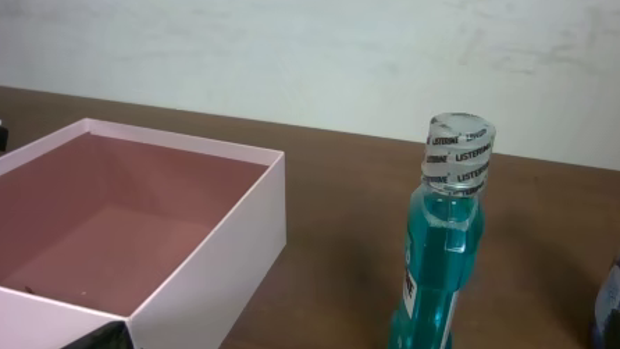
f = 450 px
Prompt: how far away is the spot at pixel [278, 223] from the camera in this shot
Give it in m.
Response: 0.387 m.

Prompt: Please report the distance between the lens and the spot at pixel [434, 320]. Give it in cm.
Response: Looks like 22.9 cm.

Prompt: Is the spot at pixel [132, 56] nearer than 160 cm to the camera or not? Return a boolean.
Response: true

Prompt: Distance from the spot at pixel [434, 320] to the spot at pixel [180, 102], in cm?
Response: Estimated: 57.1 cm.

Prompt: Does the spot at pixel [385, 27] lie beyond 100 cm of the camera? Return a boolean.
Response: false

